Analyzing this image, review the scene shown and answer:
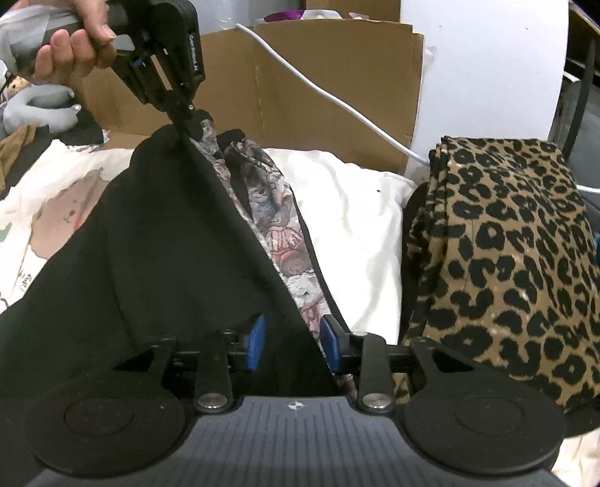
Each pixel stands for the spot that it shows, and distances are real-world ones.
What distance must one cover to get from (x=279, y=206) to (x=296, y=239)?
1.58 inches

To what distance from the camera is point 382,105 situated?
1.010 feet

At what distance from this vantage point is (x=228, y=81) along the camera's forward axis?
0.390 meters

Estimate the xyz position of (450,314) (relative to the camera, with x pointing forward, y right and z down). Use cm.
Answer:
(14.6, 9.1, 3.5)

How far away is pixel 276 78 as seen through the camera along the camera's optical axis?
346 mm

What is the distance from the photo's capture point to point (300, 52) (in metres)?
0.300

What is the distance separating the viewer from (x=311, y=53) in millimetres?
296

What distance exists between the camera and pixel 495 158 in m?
0.218

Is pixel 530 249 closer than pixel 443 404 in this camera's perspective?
No

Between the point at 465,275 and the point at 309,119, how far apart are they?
1.036ft

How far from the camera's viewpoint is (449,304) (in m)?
0.148

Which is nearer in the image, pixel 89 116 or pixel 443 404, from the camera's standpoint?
pixel 443 404

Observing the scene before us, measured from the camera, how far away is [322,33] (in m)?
0.271

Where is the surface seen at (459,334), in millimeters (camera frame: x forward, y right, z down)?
(139, 95, 47)

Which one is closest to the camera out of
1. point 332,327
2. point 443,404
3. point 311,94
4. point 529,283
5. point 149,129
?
point 443,404

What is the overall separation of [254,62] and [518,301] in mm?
433

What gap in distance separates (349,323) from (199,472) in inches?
6.22

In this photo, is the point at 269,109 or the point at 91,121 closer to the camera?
the point at 269,109

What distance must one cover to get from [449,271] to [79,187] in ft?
1.689

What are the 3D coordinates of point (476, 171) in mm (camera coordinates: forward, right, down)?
(194, 151, -71)

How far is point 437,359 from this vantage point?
7.4 cm

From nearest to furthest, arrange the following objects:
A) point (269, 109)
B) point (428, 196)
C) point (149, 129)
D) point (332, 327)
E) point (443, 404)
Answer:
1. point (443, 404)
2. point (332, 327)
3. point (428, 196)
4. point (269, 109)
5. point (149, 129)

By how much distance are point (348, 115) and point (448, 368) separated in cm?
34.6
